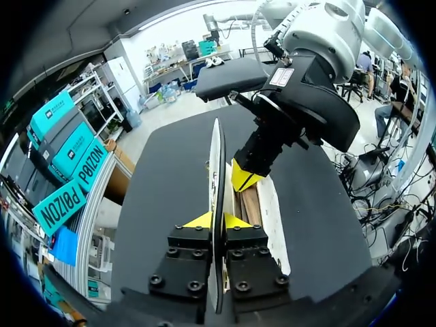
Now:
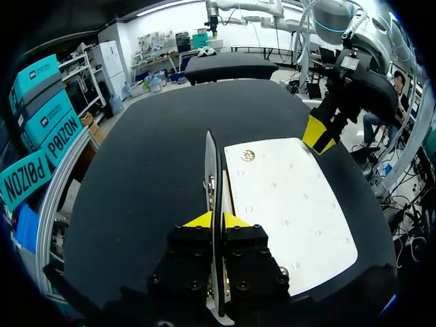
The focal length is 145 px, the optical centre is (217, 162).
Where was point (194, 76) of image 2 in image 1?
[205, 95]
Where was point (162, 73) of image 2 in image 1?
[175, 84]
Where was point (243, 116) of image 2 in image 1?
hidden
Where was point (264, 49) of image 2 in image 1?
hidden
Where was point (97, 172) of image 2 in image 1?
[133, 202]
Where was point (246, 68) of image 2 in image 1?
[253, 81]
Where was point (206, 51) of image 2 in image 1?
[213, 61]
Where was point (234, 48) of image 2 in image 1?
[242, 50]
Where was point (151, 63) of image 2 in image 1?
[162, 74]
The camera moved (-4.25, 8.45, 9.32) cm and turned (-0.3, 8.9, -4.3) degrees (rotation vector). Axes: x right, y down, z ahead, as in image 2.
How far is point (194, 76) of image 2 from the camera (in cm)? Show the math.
In image 1: (205, 95)
Lens distortion: too large to triangulate
Depth by eye ~ 87.8 cm
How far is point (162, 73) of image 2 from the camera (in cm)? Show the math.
In image 1: (175, 84)
Lens distortion: too large to triangulate
Depth by eye ~ 311.9 cm
